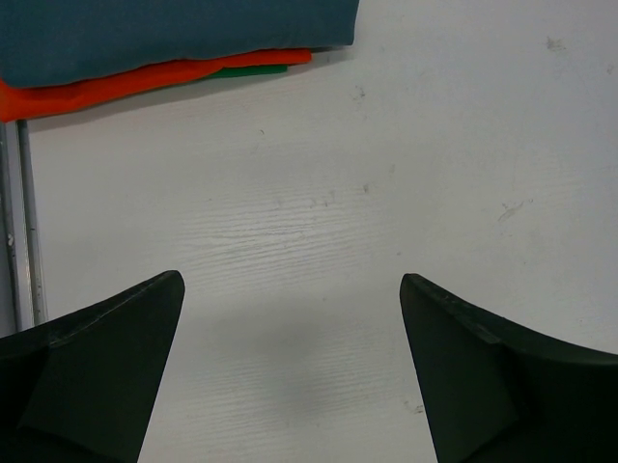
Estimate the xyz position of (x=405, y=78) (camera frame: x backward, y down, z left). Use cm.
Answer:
(-33.8, -14.3, -9.0)

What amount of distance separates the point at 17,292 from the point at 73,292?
0.05 m

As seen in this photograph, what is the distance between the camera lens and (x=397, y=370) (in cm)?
31.2

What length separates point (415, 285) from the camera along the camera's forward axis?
13.2 cm

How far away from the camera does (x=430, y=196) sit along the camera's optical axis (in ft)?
1.08

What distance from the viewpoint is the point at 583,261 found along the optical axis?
0.33 metres

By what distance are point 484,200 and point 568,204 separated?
0.08m

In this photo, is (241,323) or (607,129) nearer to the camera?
(241,323)

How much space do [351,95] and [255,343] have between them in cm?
22.9

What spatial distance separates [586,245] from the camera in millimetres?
332

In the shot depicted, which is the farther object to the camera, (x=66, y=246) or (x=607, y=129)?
(x=607, y=129)

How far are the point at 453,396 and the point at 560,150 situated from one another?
0.33 metres

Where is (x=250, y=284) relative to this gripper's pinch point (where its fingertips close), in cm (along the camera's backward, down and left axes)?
(-16.3, 2.2, 3.9)

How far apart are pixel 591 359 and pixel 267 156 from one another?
0.29 metres

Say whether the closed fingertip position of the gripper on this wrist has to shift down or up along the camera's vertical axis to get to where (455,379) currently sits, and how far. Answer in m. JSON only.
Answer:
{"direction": "down", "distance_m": 0.020}

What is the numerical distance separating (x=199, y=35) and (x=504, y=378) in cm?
28.1

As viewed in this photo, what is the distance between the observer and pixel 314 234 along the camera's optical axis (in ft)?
1.05

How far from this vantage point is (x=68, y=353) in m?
0.08

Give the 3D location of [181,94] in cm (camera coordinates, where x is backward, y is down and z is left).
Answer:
(-32.5, -12.4, 10.7)

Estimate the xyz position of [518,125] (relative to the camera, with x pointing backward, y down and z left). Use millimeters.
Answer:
(-340, -101, -194)

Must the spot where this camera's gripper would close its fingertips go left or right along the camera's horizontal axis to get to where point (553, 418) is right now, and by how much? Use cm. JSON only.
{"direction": "right", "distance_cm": 4.6}

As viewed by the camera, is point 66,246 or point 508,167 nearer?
point 66,246

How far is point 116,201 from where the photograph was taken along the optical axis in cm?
31.4

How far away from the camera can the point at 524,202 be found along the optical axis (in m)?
0.33

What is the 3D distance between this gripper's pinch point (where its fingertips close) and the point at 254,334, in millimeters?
175
